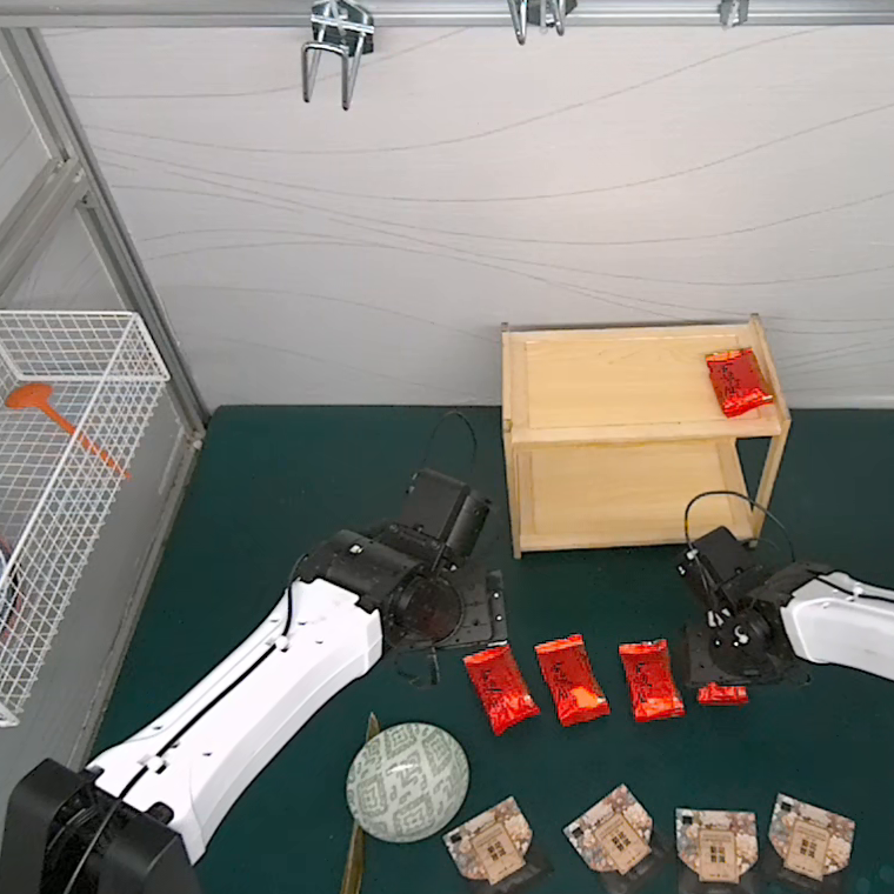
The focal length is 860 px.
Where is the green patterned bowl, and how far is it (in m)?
(406, 784), 0.883 m
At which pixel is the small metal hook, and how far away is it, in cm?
(735, 2), 79.6 cm
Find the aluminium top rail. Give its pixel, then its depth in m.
(591, 1), 0.800 m
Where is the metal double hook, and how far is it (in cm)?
(340, 22), 79.6 cm
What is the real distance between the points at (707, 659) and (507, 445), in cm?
30.6
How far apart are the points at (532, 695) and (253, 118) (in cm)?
69.8
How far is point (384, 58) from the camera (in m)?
0.886
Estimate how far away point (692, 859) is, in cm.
84.0
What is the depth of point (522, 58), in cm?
88.9
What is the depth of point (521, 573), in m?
1.086
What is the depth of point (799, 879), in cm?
83.0
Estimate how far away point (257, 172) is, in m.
0.987
